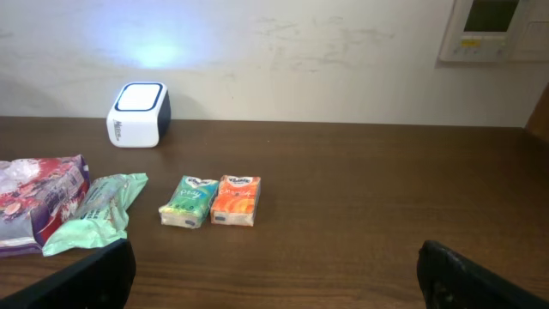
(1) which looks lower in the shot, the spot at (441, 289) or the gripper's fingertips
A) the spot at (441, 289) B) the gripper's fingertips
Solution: A
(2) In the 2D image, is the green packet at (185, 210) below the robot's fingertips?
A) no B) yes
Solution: A
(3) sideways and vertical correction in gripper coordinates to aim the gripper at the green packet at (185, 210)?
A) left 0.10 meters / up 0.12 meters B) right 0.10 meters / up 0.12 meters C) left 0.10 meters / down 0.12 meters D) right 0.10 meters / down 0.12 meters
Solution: C
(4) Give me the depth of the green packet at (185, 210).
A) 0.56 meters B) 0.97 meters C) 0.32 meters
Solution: C
